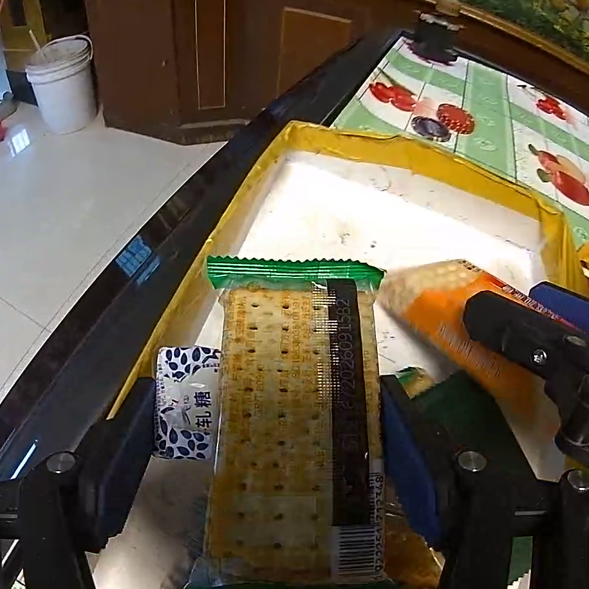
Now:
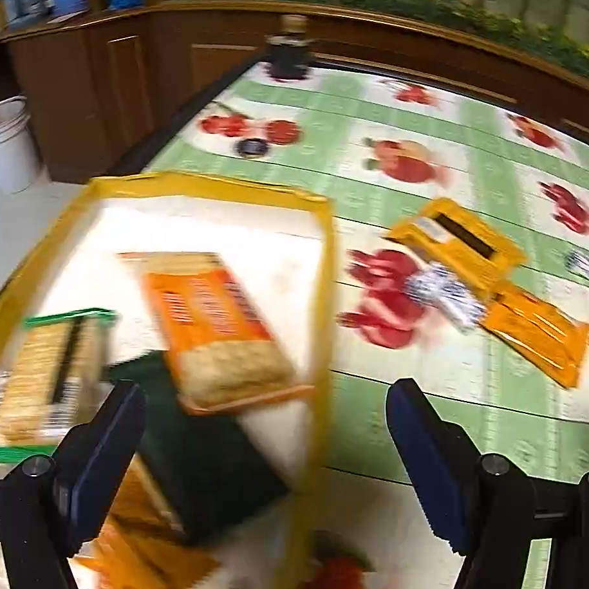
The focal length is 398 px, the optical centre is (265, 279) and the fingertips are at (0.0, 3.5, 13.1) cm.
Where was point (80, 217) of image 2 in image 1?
[272, 167]
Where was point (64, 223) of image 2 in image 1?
[262, 170]
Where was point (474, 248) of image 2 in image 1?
out of view
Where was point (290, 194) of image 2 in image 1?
[527, 195]
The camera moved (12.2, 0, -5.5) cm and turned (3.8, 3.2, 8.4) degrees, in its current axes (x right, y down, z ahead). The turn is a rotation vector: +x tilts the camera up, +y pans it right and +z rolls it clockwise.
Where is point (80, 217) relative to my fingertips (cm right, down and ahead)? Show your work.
Same point in image 1: (272, 167)
Lens distortion: too large to triangulate
Estimated depth ≈ 27.5 cm
Right of the camera ≈ -14.0 cm
Down from the camera ≈ -4.7 cm
From the fingertips = (right, down, depth) - fingertips = (-14.0, -4.7, 27.5) - (0.0, 3.5, 13.1) = (-14.0, -8.2, 14.4) cm
Would the fingertips close on that exact spot? no
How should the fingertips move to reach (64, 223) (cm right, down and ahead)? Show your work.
Same point in image 1: (262, 170)
Lens distortion: too large to triangulate
Estimated depth ≈ 26.0 cm
Right of the camera ≈ -14.6 cm
Down from the camera ≈ -4.1 cm
From the fingertips = (right, down, depth) - fingertips = (-14.6, -4.1, 26.0) - (0.0, 3.5, 13.1) = (-14.6, -7.6, 12.9) cm
Would the fingertips close on that exact spot? no
